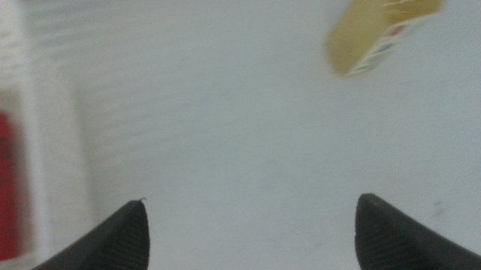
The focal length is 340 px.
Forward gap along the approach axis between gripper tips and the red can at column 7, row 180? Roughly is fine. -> 17 cm
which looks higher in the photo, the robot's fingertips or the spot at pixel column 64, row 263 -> the robot's fingertips
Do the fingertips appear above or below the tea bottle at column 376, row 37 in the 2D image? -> below
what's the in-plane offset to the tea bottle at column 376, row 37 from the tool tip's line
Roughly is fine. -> right: 13 cm, up: 4 cm
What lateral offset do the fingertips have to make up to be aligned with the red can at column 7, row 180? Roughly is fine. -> left: 21 cm
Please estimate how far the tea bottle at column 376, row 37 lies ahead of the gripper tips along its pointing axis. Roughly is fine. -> 24 cm
